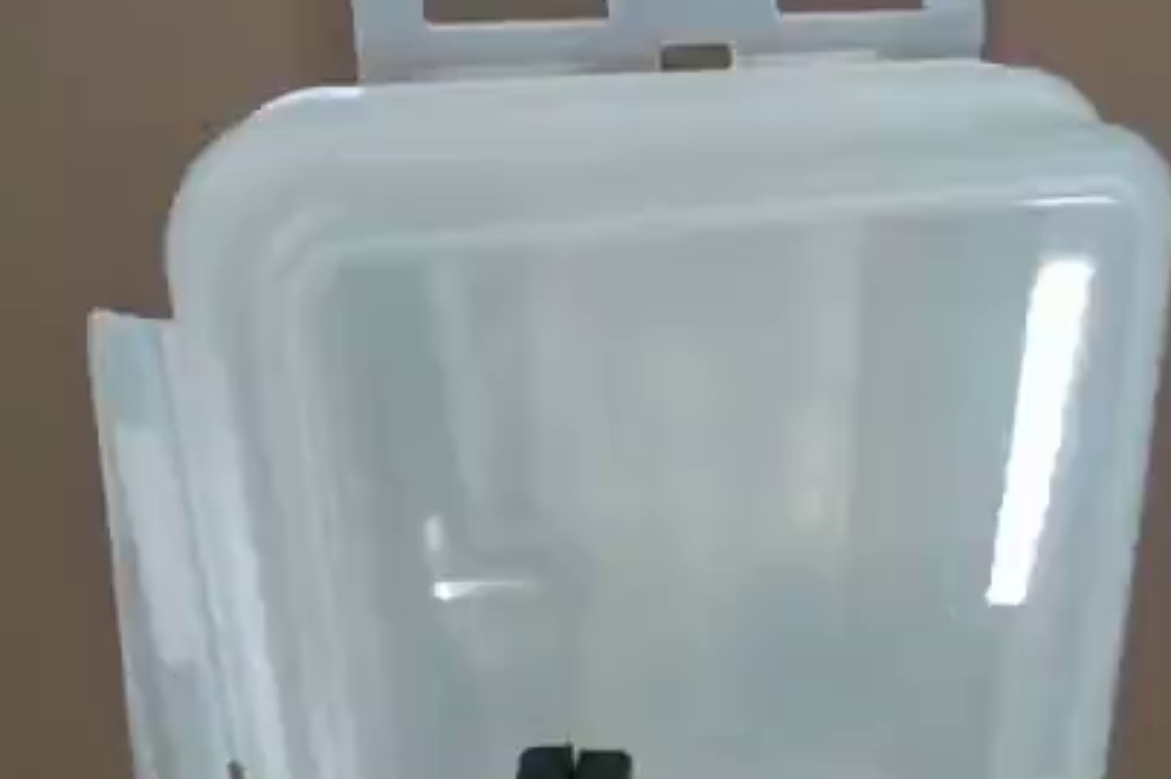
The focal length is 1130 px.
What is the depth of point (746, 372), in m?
0.233
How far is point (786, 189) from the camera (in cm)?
17.5
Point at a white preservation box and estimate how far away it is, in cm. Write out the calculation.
Position in the image: (595, 401)
Endpoints: (98, 374), (1142, 472)
Span in pixels = sqrt((1142 - 98)^2 + (472 - 374)^2) = 1049 px
Physical span ≈ 23.5 cm
Depth = focal length * physical span / span in pixels = 1130 * 23.5 / 1049 = 25.3 cm
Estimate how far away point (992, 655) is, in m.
0.258
